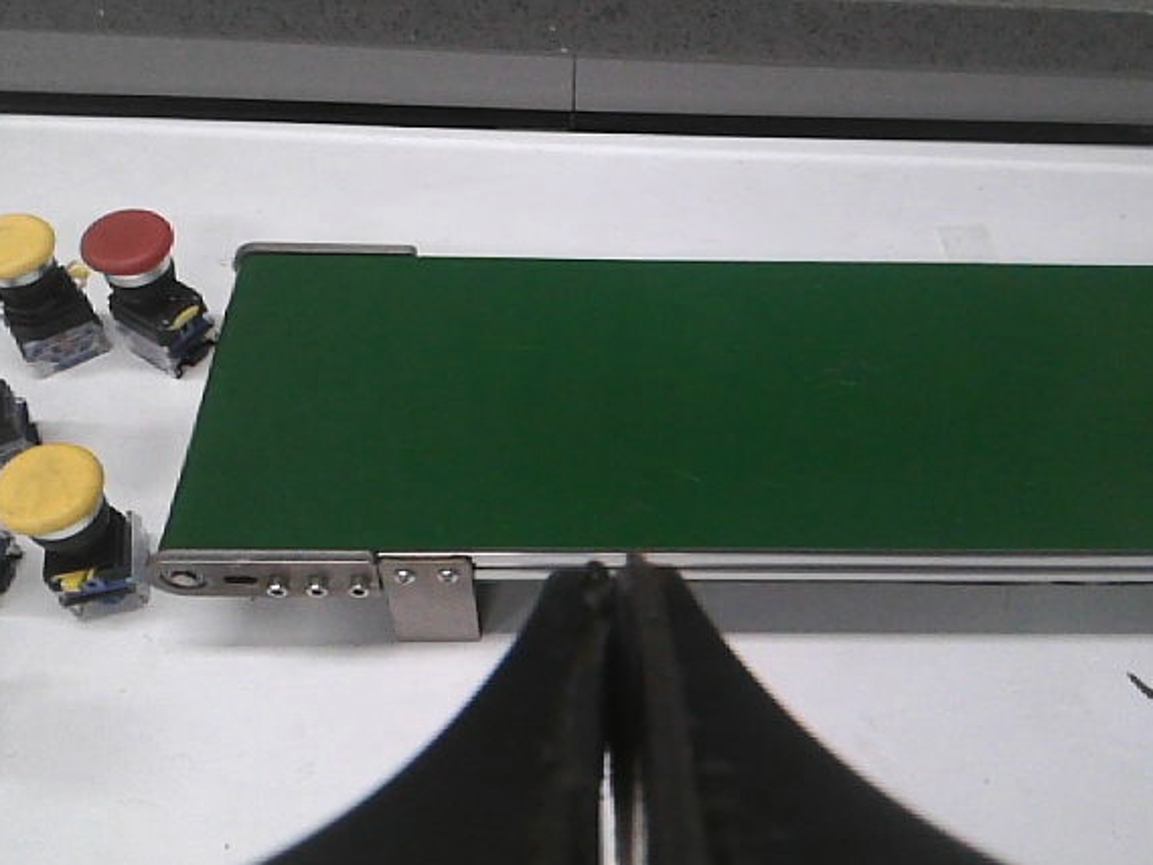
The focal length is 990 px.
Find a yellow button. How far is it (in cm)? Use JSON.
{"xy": [49, 489], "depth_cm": 35.7}
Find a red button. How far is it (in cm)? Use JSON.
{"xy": [130, 242], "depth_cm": 43.1}
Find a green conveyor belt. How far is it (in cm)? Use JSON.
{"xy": [404, 404], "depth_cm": 39.5}
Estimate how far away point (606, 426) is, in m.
0.39
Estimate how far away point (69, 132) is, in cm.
58.2
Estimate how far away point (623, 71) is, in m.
0.58
